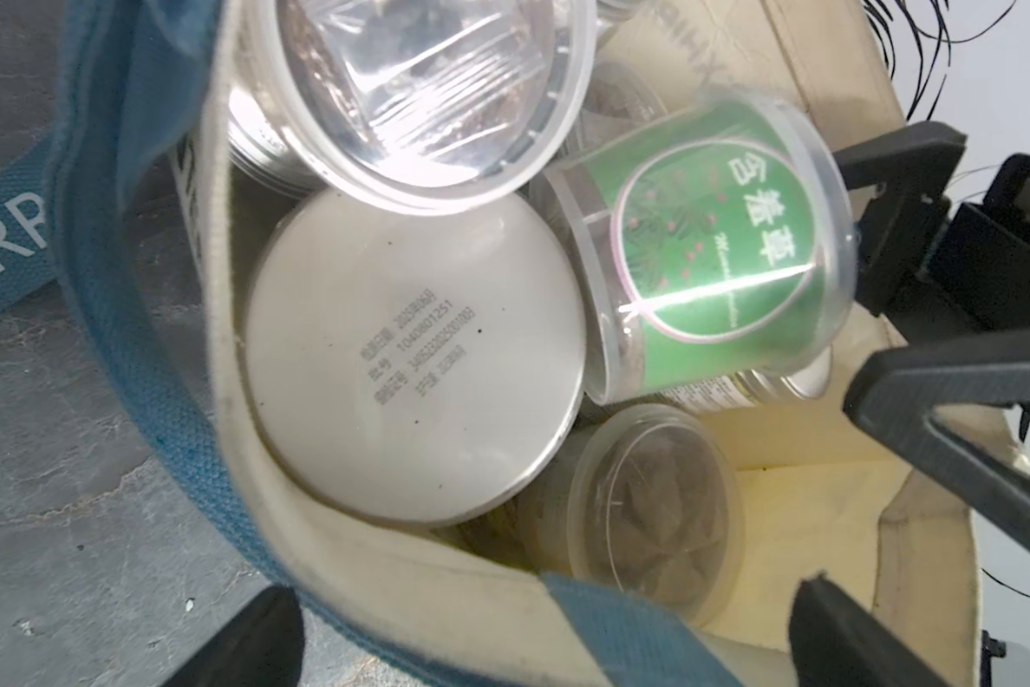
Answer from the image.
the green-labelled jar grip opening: 0.07m.
